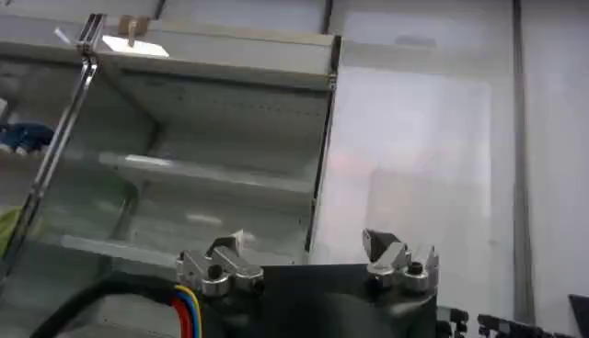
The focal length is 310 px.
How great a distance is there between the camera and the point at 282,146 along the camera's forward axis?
1631mm

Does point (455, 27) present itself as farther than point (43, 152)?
Yes

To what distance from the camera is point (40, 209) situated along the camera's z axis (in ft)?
3.46

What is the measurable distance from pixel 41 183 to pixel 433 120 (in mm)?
1911

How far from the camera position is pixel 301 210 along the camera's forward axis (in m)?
1.49

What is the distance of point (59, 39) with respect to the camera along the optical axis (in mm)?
1202

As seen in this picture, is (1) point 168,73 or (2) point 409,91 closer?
(1) point 168,73

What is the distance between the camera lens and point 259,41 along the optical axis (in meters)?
1.12

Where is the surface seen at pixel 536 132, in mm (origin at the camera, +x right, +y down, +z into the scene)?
(1392, -248, 1765)

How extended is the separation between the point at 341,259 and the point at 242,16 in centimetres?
175.6

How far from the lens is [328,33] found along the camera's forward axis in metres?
2.04

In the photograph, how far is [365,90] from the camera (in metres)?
1.90

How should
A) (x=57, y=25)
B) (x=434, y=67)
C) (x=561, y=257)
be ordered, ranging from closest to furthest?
(x=57, y=25) → (x=561, y=257) → (x=434, y=67)

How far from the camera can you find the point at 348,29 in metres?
2.05

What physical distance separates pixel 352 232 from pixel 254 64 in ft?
3.27

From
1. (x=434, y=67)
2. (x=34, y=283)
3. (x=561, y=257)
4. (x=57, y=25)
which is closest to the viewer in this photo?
(x=34, y=283)

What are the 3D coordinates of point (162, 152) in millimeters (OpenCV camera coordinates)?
(-740, -120, 1656)

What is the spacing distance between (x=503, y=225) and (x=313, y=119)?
1.20 meters

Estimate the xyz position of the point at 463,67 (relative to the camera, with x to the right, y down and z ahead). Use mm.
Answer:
(1044, -679, 1911)

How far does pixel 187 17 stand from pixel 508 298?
2.64 m

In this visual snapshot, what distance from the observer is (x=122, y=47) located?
1.16m

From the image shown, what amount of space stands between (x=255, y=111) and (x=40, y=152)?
0.92 metres

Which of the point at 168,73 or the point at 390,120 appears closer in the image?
the point at 168,73
